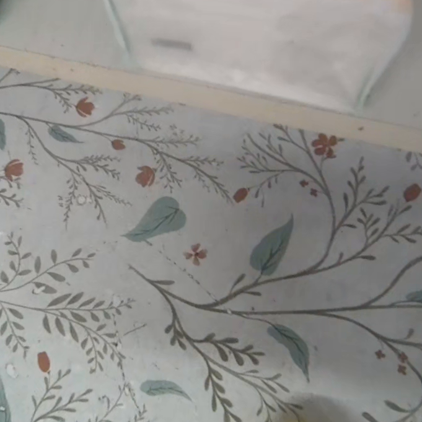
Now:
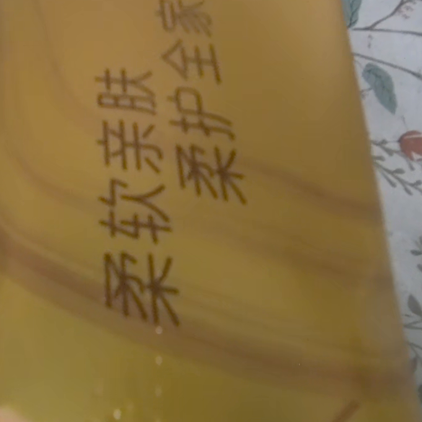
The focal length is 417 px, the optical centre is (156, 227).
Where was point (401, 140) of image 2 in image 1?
[5, 168]
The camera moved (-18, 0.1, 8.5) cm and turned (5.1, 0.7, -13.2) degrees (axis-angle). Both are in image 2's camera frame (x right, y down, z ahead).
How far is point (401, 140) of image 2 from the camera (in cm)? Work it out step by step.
Same point in image 1: (5, 168)
Lens distortion: small, but non-square pixels can throw off triangulation
Depth ~ 16.1 cm
